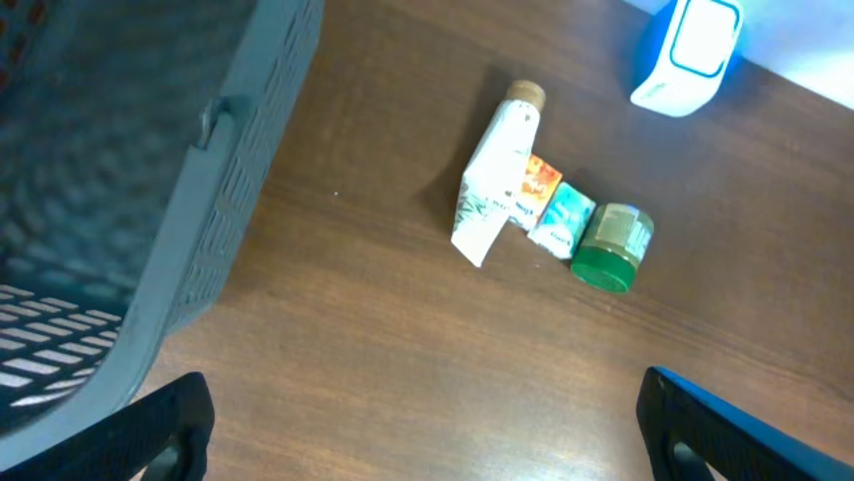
Would you say the green packet at 555,234 is less than 30 inches from the gripper's fingertips? Write 1 for yes and 0 for no.
1

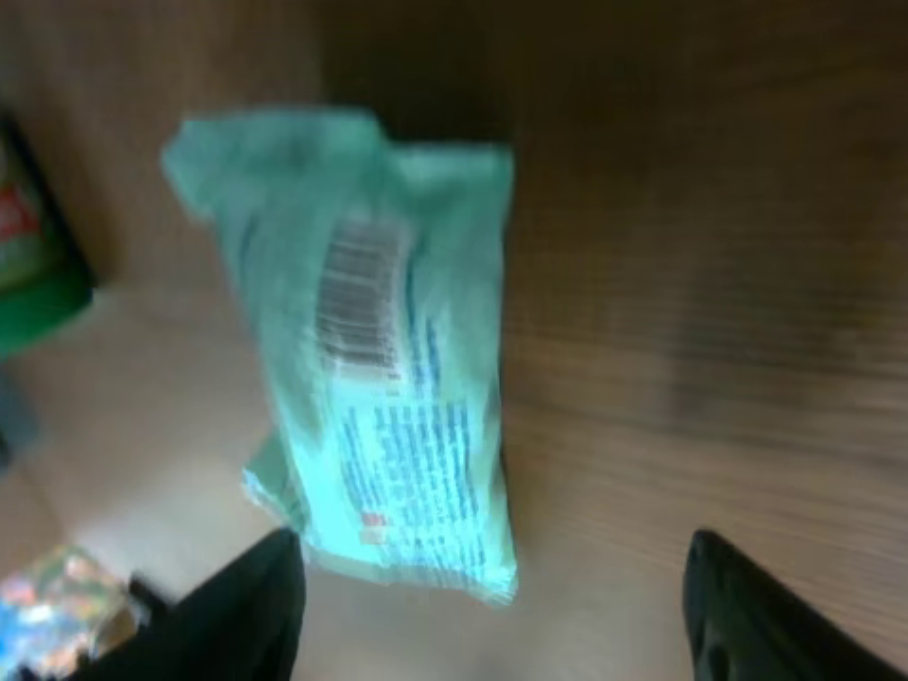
Would you say the green packet at 354,218 is less than 1 inch from the gripper's fingertips? Write 1 for yes and 0 for no.
0

